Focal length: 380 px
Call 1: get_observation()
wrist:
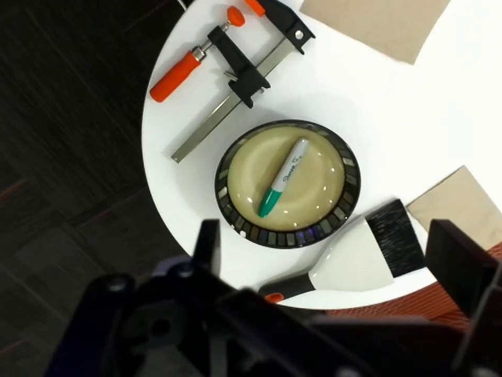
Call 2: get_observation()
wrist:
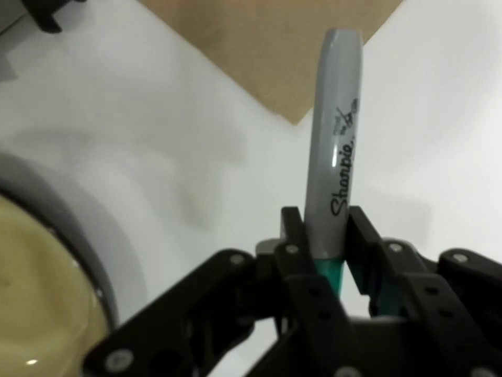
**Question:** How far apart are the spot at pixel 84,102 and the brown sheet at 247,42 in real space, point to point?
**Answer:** 10.4 centimeters.

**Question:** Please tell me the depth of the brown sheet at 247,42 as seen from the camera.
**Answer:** 21.3 centimeters.

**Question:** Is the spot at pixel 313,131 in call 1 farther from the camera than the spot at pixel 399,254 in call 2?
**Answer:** Yes.

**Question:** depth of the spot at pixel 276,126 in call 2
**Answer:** 22.7 centimeters.

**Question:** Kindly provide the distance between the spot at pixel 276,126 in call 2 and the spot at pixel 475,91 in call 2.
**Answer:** 11.0 centimeters.

